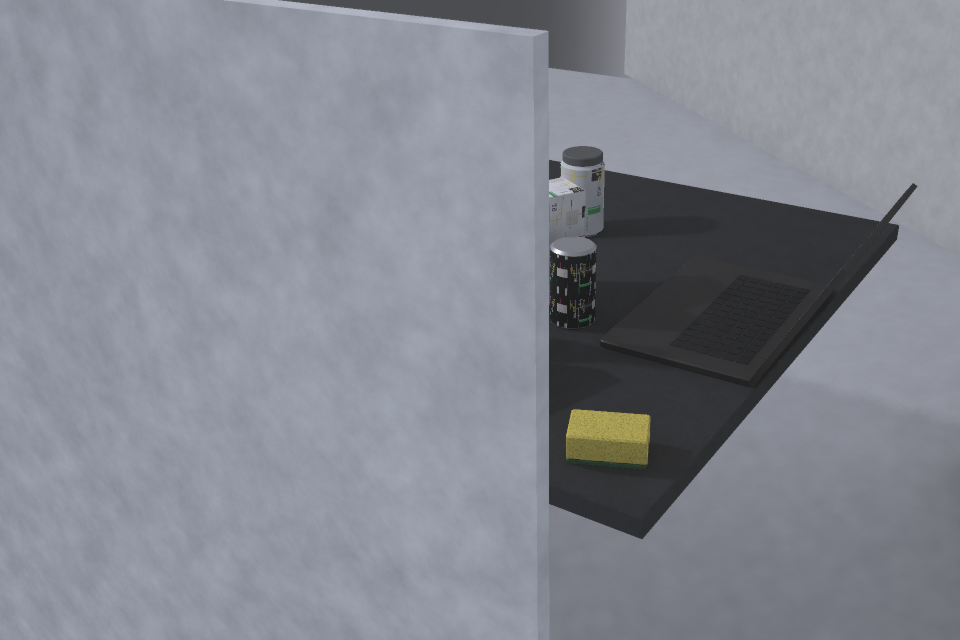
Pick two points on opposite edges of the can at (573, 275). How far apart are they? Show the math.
Actual size ≈ 13.3 cm
Opposite edges: (573, 236), (573, 329)
Apparent size = 329 - 236 = 93 px
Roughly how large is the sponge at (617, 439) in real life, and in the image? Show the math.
Actual size ≈ 9.3 cm
Opposite edges: (566, 435), (648, 442)
Apparent size = √((648 - 566)² + (442 - 435)²) = 82 px
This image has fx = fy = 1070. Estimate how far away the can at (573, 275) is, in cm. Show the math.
Depth = focal length · actual size / apparent size = 1070 · 13.3 / 93 = 153.0 cm
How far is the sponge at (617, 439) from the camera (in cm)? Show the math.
Depth = focal length · actual size / apparent size = 1070 · 9.3 / 82 = 121.4 cm
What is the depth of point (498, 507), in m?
0.93
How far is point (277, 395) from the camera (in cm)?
105.2
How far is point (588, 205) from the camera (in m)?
1.82
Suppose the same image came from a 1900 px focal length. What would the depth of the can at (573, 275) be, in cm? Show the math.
Depth = focal length · actual size / apparent size = 1900 · 13.3 / 93 = 271.7 cm
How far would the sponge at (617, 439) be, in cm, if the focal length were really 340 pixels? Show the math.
Depth = focal length · actual size / apparent size = 340 · 9.3 / 82 = 38.6 cm
